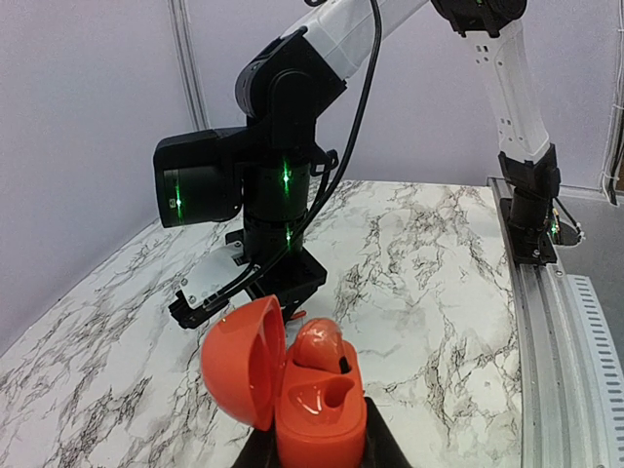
depth reading for the spot at x=468, y=294: 36.8 cm.
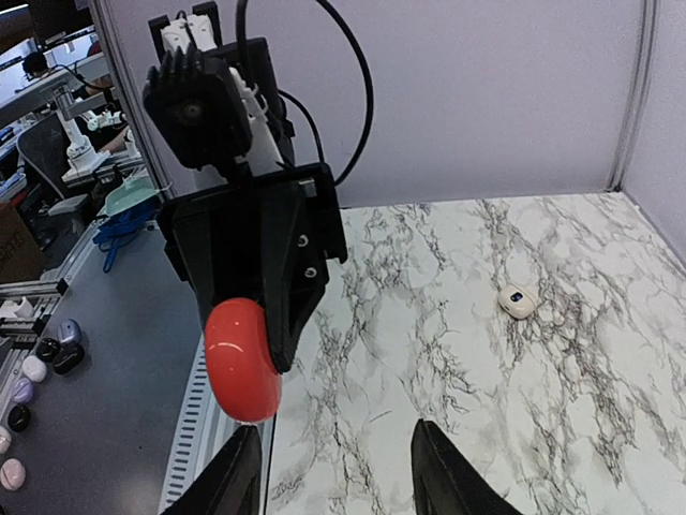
depth reading for the spot at x=352, y=75: 59.3 cm.
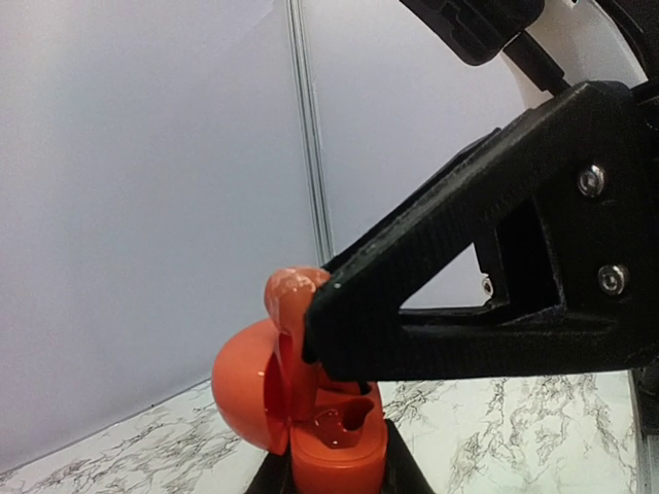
depth reading for the spot at x=99, y=334: 49.2 cm.
